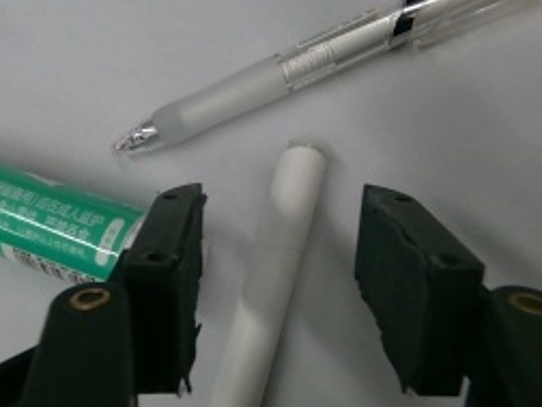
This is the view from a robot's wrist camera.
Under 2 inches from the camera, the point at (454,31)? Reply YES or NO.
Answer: NO
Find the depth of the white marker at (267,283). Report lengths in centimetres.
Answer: ~12 centimetres
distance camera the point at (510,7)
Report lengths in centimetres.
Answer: ~13 centimetres
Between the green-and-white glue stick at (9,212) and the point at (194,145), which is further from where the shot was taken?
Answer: the point at (194,145)
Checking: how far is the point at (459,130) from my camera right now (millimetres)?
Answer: ~125 millimetres
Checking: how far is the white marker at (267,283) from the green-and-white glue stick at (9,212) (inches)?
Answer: ~3 inches
